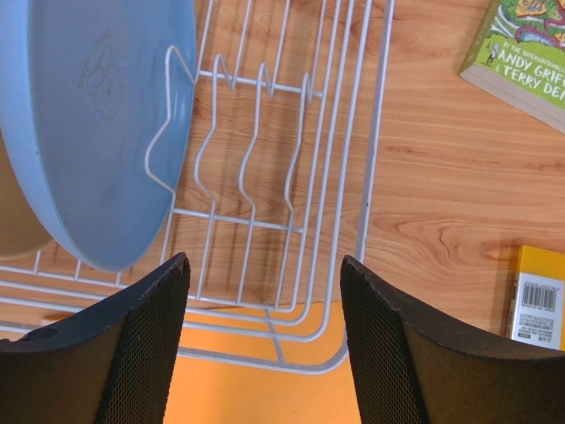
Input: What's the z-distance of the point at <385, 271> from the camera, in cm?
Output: Approximately 32.8 cm.
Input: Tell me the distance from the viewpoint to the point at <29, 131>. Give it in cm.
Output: Maybe 12.0 cm.
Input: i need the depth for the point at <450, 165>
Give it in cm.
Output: That's 34.6 cm.
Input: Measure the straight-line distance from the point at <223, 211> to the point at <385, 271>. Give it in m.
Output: It's about 0.146 m.
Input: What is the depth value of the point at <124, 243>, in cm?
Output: Looks like 22.2 cm.
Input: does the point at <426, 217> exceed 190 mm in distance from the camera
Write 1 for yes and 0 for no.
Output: 1
